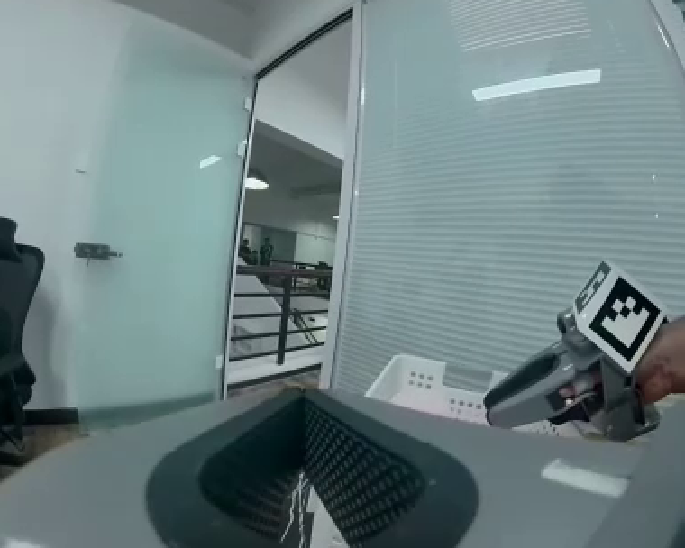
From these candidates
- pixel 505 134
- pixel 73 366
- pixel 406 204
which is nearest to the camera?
pixel 505 134

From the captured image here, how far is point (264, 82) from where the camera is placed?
1.75 meters

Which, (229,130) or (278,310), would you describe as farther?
(278,310)

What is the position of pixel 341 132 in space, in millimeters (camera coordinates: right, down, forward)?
(21, -1453, 2605)

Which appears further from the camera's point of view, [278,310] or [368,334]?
[278,310]

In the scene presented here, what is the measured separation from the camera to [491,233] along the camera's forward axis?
2.420ft

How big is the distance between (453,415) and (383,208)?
0.70 meters

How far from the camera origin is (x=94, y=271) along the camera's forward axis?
41.97 inches

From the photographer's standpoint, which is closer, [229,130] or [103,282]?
[103,282]

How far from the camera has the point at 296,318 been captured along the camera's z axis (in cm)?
272.9

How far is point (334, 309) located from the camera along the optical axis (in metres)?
1.05

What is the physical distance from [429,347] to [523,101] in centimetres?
78.6

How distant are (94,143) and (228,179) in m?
0.82

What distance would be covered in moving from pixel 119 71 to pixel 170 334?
158.7 cm

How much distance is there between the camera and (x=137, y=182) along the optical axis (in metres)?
1.18

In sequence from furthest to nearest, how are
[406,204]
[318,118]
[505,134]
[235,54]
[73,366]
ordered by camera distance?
[318,118]
[235,54]
[73,366]
[406,204]
[505,134]

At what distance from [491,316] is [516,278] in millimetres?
123

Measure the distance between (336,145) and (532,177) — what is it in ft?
7.35

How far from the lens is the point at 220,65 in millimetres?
1405

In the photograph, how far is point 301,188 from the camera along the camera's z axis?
2.93 metres

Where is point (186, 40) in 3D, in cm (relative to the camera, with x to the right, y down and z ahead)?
(-94.0, -149.9, 120.3)

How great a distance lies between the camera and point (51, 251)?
2.912 ft

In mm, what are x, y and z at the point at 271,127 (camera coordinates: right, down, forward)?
(-560, -1214, 2003)
